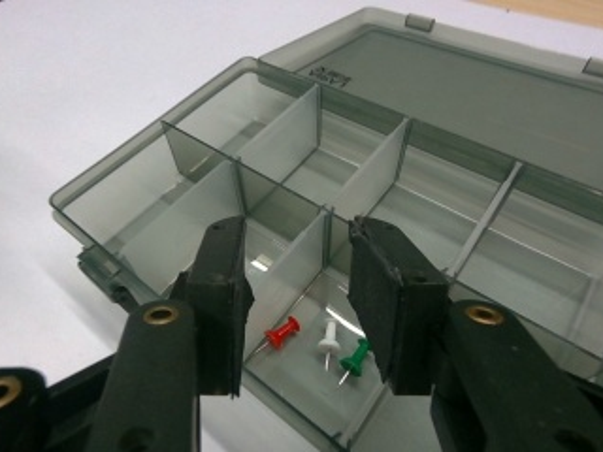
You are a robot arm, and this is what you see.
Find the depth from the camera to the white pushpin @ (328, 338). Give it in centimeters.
Around 16.4 centimeters.

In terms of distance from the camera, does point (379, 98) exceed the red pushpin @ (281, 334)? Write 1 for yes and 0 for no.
1

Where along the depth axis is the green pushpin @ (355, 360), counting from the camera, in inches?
Around 6.2 inches.

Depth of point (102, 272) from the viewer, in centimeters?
Around 14.9 centimeters.

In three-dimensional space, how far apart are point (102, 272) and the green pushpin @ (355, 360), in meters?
Around 0.102 meters.

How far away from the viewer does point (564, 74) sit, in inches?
Around 10.4 inches.

